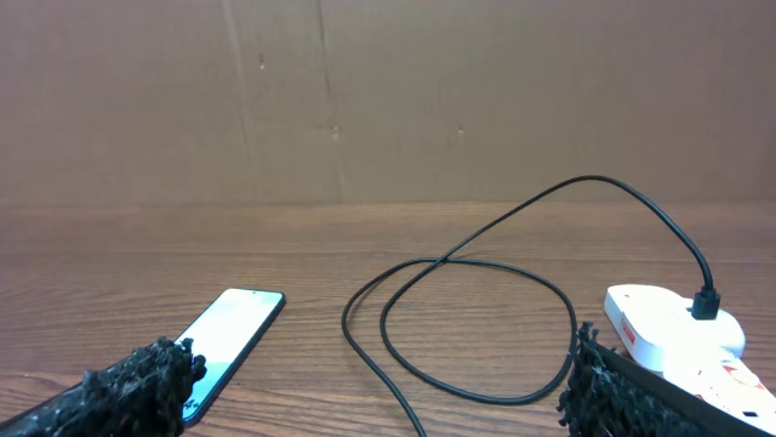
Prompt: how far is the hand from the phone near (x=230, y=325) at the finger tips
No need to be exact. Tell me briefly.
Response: Approximately 33 cm.

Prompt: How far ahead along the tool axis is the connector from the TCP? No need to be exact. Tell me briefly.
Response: 15 cm along the approach axis.

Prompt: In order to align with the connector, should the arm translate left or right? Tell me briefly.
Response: Should be right.

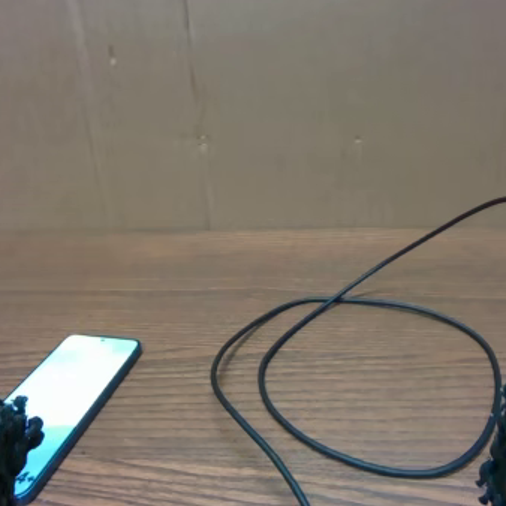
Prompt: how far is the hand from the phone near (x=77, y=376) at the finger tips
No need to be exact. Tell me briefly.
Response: Approximately 34 cm.

